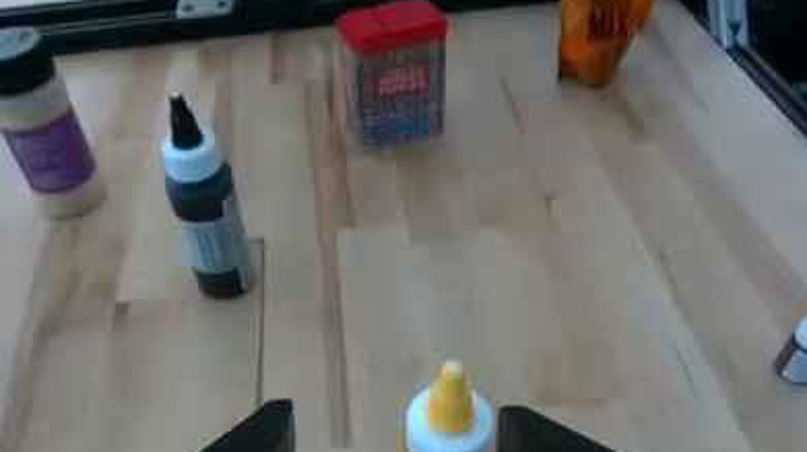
Prompt: If the small yellow dropper bottle located at (x=446, y=442) and the tiny dark bottle located at (x=199, y=180) were packed into a tray keeping their left-to-right order from the photo, which end would the small yellow dropper bottle located at (x=446, y=442) go in, right or left?
Response: Right

Prompt: If something moved straight from the lens to each object at the same pace, which trip, to the tiny dark bottle located at (x=199, y=180) or the small yellow dropper bottle located at (x=446, y=442), would be quicker?
Response: The small yellow dropper bottle

